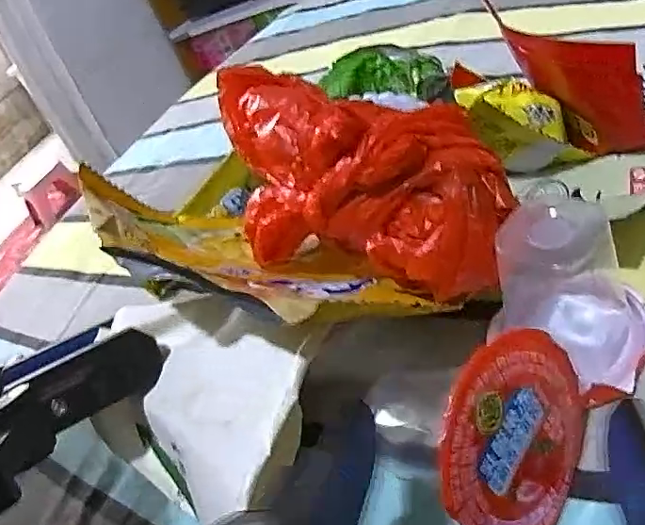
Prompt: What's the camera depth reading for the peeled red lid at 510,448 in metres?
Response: Roughly 0.096m.

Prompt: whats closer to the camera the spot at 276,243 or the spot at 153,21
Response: The spot at 276,243.

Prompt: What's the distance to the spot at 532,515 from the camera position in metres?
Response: Roughly 0.096m.

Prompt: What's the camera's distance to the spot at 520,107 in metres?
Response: Roughly 0.188m.

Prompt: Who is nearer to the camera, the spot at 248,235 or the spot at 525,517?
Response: The spot at 525,517.

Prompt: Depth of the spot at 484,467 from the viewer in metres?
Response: Roughly 0.094m.

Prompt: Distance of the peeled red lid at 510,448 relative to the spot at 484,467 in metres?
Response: Roughly 0.006m.

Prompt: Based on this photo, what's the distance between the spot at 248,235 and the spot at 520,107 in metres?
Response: Roughly 0.102m.

